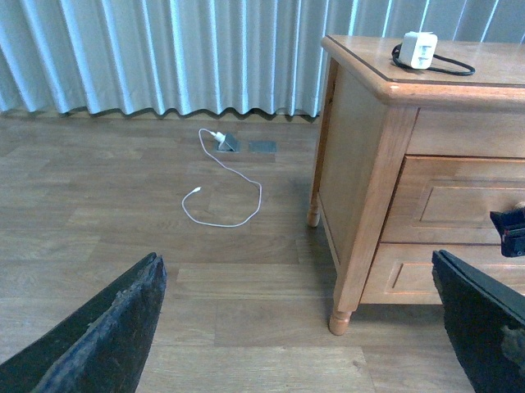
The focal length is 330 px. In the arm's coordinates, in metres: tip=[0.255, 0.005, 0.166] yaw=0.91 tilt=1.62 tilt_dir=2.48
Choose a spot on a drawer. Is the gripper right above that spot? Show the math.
Drawer: at (445, 196)
Spot straight below the gripper: below the picture
Offset right in the picture ≈ 0.259 m
Offset up in the picture ≈ 0.336 m
Picture right, in the arm's axes = (cos(yaw), sin(yaw)) = (cos(0.91), sin(0.91)) = (0.614, 0.790)
Picture up, in the arm's axes = (-sin(yaw), cos(yaw)) = (-0.790, 0.614)
Move = offset right × picture right + offset up × picture up = 0.259 × (0.614, 0.790) + 0.336 × (-0.790, 0.614) = (-0.106, 0.411) m
Target = tip + move = (0.255, 0.005) + (-0.106, 0.411) = (0.149, 0.416) m
Length of the move = √((-0.106)² + 0.411²) = 0.424 m
Lined up (within 0.02 m)? 0.424 ≥ 0.02, so no
